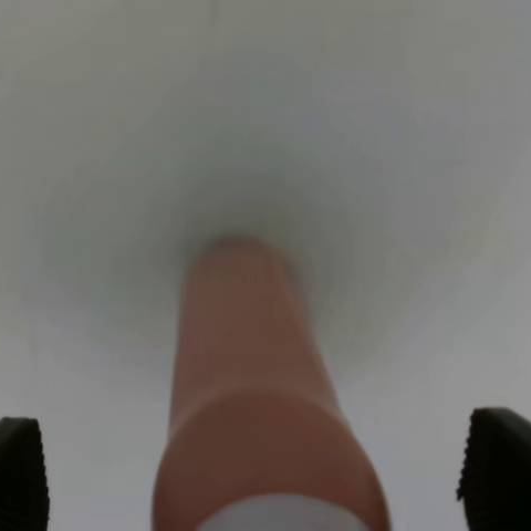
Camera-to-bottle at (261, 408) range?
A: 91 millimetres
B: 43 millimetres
A
